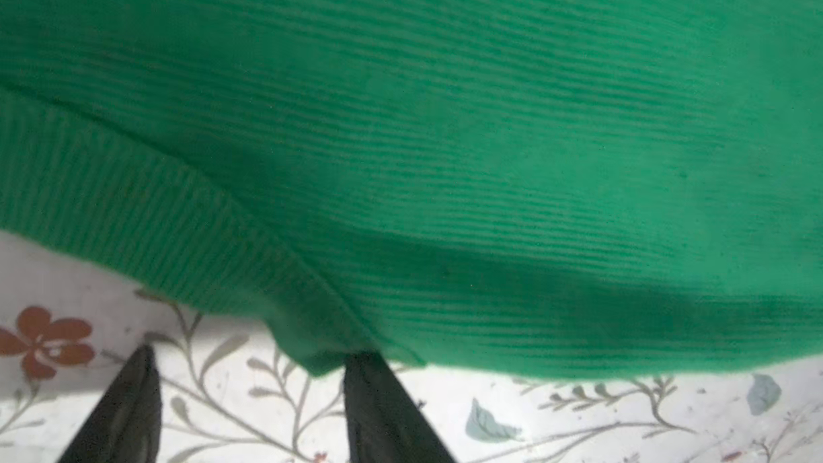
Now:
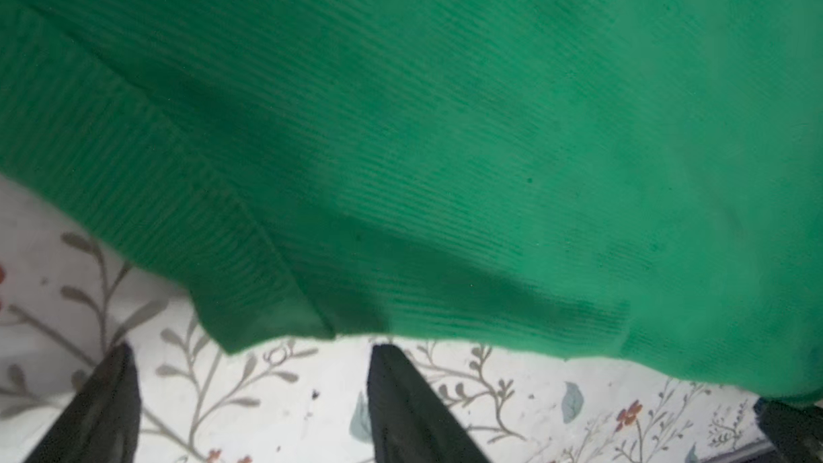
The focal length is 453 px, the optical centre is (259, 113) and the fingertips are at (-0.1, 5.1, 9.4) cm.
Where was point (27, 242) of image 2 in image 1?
[104, 301]
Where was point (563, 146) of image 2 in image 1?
[736, 122]
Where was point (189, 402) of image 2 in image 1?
[287, 415]
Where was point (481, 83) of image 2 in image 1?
[600, 76]
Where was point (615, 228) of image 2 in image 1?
out of view
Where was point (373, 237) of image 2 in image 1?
[465, 267]
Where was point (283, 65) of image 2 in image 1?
[329, 111]
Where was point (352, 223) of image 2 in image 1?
[437, 254]
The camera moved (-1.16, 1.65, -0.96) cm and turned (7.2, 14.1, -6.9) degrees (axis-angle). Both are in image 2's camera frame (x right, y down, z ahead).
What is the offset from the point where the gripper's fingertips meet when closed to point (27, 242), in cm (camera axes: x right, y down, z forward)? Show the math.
Match in image 1: (104, 301)
Lens distortion: small
Corrected for the turn = (104, 301) rotated by (-7.2, -14.1, 6.9) degrees = (-83, 372)
Shift in y = 372 − 242 = 130 px
Pixels from centre = 372 − 113 = 259 px
Depth = (focal length × move down − pixels from centre × move ahead) ÷ shift = (453 × 1.65 − 259 × (-0.96)) ÷ 130 = (747.45 − (-248.64)) ÷ 130 = 996.09 ÷ 130 = 7.7 cm
Right of the camera ≈ -3.9 cm
Down from the camera ≈ 2.0 cm
From the fingertips = (right, down, depth) − fingertips = (-3.9, 2.0, 7.7) − (-0.1, 5.1, 9.4) = (-3.8, -3.1, -1.7) cm
Would closing now pinch that exact spot? no
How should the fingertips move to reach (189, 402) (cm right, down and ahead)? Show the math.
Match in image 1: (287, 415)
Lens distortion: small
Corrected for the turn = (287, 415) rotated by (-7.2, -14.1, 6.9) degrees = (126, 509)
Shift in y = 509 − 402 = 107 px
Pixels from centre = 509 − 113 = 396 px
Depth = (focal length × move down − pixels from centre × move ahead) ÷ shift = (453 × 1.65 − 396 × (-0.96)) ÷ 107 = (747.45 − (-380.16)) ÷ 107 = 1127.61 ÷ 107 = 10.5 cm
Right of the camera ≈ -1.6 cm
Down from the camera ≈ 6.2 cm
From the fingertips = (right, down, depth) − fingertips = (-1.6, 6.2, 10.5) − (-0.1, 5.1, 9.4) = (-1.5, 1.1, 1.1) cm
Would closing now pinch that exact spot? maybe
